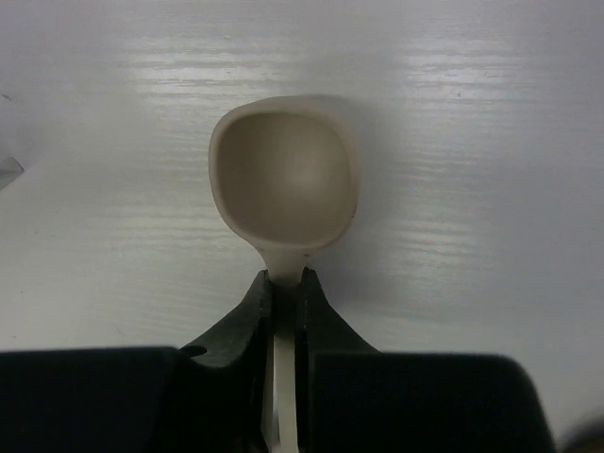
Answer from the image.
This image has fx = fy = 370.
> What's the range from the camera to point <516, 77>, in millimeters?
Around 113 millimeters
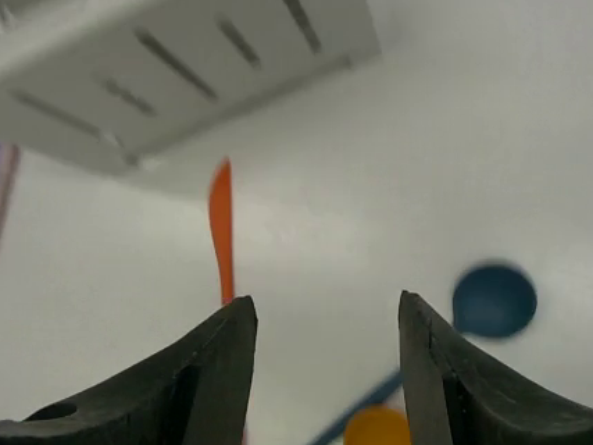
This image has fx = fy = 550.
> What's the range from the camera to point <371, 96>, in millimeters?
Around 321 millimeters
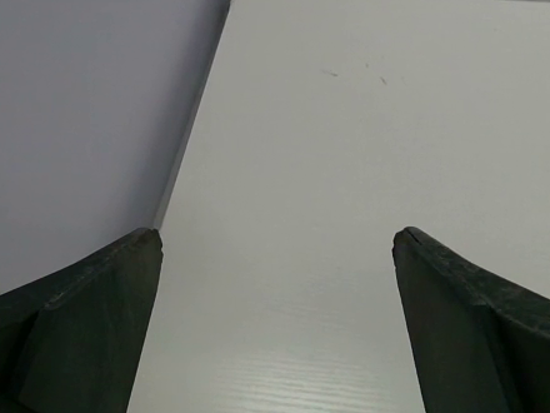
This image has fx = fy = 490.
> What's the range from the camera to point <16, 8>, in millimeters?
Around 278 millimeters
